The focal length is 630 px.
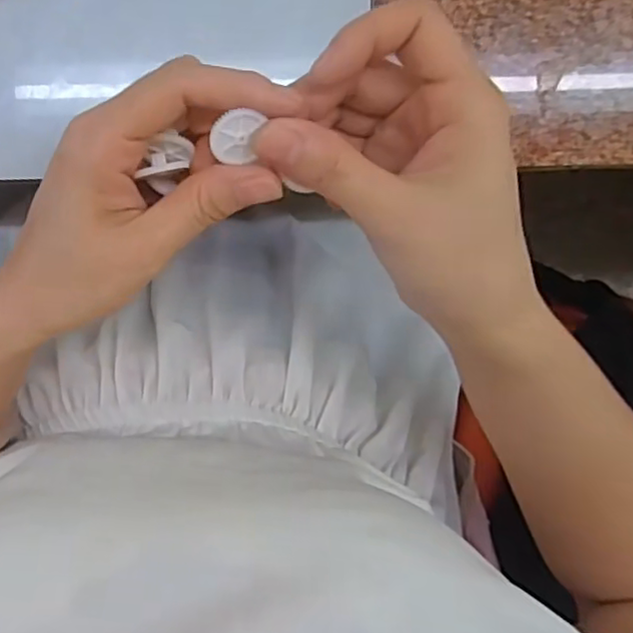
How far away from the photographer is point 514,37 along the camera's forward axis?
1.040 ft

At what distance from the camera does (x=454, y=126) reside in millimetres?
234

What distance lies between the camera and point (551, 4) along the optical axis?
0.318m

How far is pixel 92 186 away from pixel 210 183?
44 mm

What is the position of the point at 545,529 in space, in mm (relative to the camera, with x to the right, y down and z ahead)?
(108, 106, 378)

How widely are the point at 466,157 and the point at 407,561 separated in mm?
135

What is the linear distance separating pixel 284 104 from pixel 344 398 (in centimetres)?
18.1

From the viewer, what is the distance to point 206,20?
28.8 centimetres

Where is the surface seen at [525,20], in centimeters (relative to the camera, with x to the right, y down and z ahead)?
(9.2, -14.1, 31.7)

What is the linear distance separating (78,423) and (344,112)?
7.78 inches

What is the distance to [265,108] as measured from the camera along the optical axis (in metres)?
0.216

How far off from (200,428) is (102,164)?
14.8 centimetres

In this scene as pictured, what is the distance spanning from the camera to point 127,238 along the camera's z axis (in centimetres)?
22.1

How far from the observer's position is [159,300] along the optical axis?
328mm

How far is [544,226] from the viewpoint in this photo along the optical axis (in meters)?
1.202

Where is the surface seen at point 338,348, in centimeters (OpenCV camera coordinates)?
(0.6, 1.5, 36.9)

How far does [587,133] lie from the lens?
334 millimetres

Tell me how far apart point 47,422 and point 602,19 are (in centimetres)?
33.5
